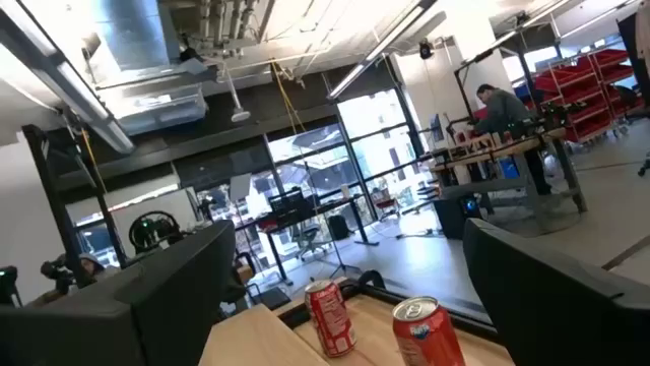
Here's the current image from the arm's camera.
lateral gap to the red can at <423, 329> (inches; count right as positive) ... +4
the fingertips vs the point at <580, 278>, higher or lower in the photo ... higher
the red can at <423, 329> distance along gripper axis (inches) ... 7
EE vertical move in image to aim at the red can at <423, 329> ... down
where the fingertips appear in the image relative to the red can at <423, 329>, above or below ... above
